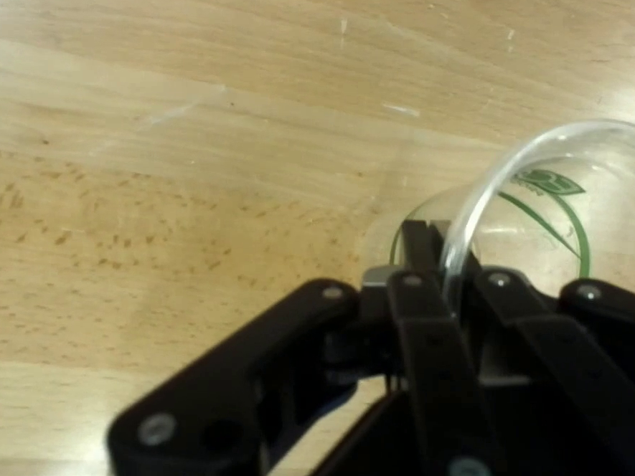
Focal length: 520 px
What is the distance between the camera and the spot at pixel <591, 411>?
~7.8 cm

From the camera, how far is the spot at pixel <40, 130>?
~21.7 cm

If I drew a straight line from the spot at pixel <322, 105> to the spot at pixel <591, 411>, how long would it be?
~18.0 cm

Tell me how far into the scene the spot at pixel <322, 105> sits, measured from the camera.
~23.2 cm

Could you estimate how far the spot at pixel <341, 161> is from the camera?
~23.7 cm

